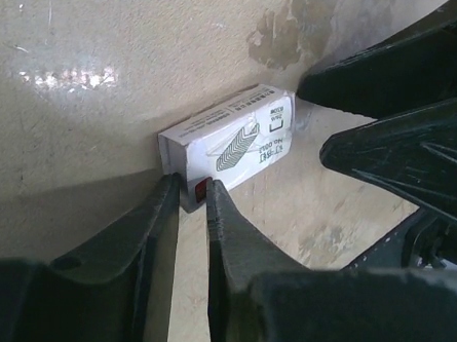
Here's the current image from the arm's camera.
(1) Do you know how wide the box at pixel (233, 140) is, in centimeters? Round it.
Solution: 3
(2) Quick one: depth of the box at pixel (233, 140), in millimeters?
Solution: 148
